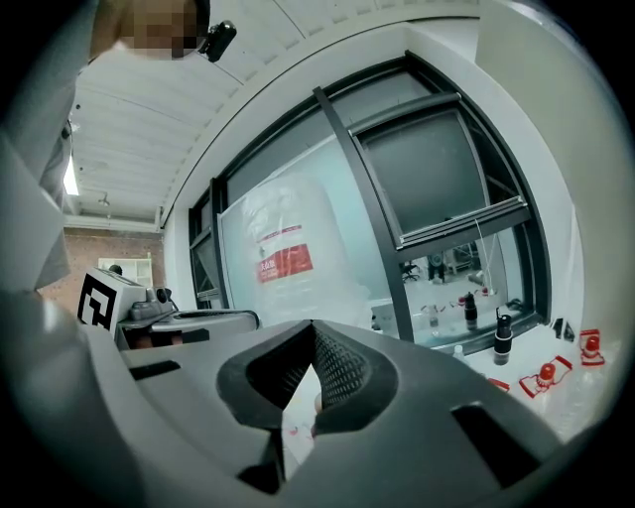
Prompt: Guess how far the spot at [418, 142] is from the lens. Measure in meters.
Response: 0.75

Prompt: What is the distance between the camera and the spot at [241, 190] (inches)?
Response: 62

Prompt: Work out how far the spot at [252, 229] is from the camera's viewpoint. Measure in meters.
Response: 0.34

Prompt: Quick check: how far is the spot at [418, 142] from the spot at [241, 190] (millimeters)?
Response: 1764

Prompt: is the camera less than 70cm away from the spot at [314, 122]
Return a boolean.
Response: False

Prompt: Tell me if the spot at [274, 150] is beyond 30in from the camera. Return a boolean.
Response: True

